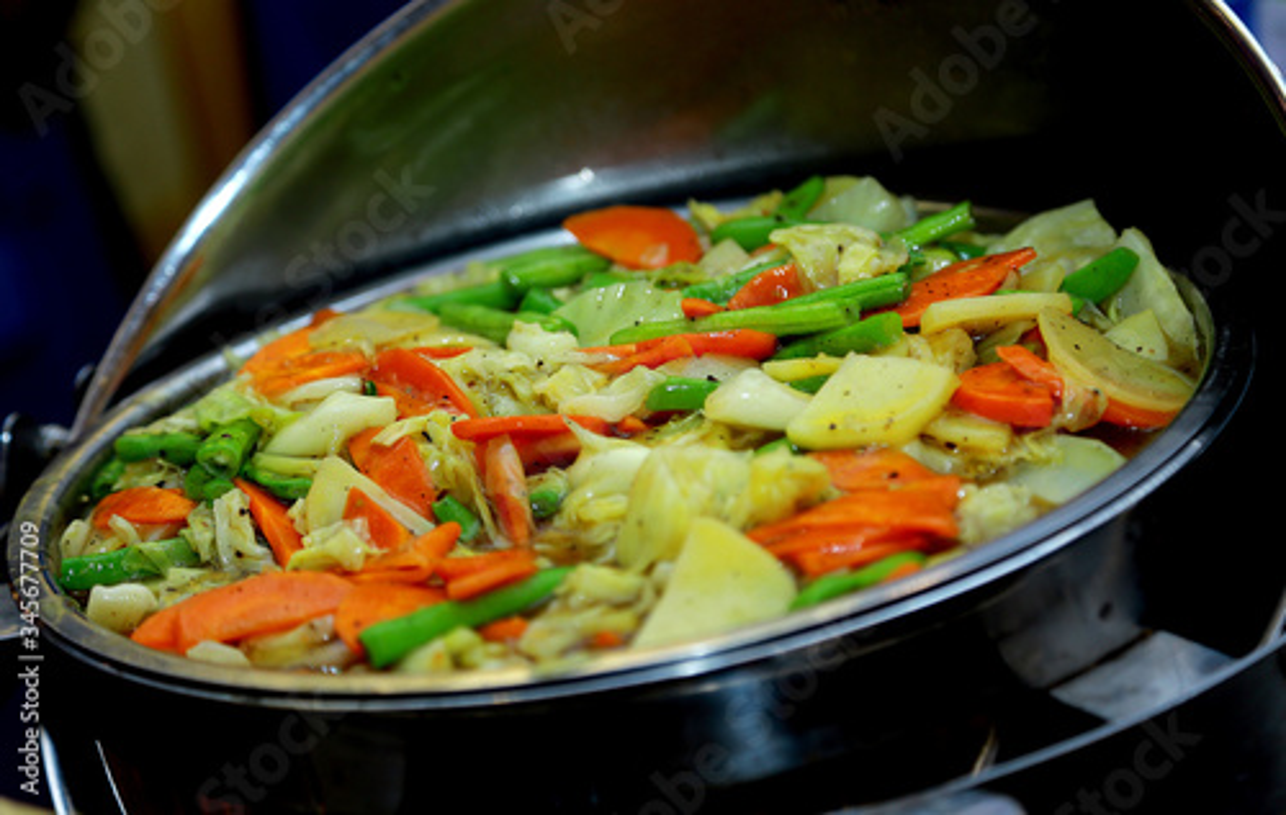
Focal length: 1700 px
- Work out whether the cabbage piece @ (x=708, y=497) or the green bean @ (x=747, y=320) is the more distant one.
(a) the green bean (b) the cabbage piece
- a
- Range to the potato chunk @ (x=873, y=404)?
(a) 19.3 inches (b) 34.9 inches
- a
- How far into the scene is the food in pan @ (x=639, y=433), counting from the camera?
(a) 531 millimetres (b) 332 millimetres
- a
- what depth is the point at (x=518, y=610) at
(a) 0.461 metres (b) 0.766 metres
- a
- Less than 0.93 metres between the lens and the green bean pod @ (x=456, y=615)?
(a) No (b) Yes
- b
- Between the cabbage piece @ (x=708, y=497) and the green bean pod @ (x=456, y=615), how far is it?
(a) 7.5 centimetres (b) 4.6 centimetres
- a
